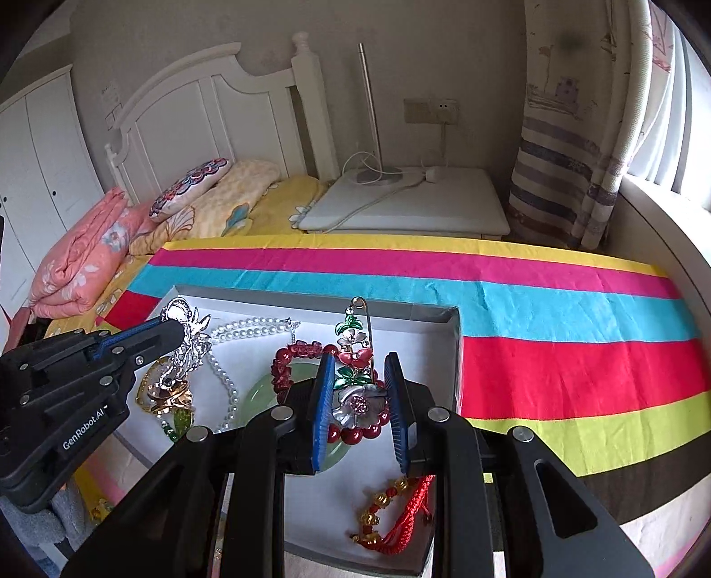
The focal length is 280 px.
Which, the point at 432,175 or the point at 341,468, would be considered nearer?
the point at 341,468

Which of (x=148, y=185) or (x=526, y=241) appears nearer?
(x=526, y=241)

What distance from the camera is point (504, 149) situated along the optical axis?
76.5 cm

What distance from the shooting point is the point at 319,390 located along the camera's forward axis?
0.293 feet

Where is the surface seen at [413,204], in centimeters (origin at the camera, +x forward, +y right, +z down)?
(68.3, 14.8, -21.9)

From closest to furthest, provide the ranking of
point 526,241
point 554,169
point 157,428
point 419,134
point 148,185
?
point 157,428
point 554,169
point 526,241
point 419,134
point 148,185

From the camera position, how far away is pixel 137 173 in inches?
46.28

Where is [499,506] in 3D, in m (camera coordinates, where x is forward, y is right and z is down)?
(0.051, 0.040, 0.060)

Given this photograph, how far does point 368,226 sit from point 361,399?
0.58 meters

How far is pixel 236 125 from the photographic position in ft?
2.96

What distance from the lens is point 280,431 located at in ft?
0.23

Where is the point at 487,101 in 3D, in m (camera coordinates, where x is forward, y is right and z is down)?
(0.674, 0.428, -0.612)

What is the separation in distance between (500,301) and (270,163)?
1024mm

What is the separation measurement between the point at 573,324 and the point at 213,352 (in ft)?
1.06

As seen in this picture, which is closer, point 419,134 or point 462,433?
point 462,433

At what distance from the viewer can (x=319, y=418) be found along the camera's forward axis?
76mm

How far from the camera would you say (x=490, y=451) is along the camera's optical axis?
0.06 metres

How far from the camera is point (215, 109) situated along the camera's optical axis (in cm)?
86.0

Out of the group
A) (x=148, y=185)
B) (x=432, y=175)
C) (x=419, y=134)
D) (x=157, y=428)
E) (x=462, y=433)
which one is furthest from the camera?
(x=148, y=185)

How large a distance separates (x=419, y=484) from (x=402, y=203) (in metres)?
0.67

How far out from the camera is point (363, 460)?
14.5 centimetres

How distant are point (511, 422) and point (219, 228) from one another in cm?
85.0
